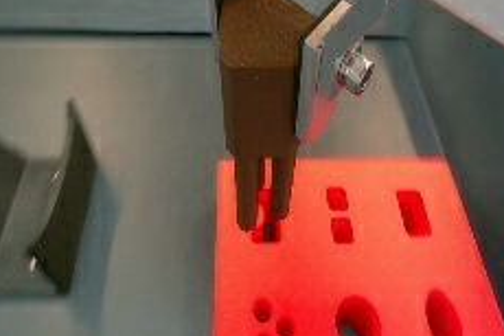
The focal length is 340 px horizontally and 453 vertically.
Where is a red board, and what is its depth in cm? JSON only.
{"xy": [373, 308], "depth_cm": 27.2}
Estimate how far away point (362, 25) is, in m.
0.10
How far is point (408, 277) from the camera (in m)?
0.28
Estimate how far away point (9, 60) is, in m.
0.46
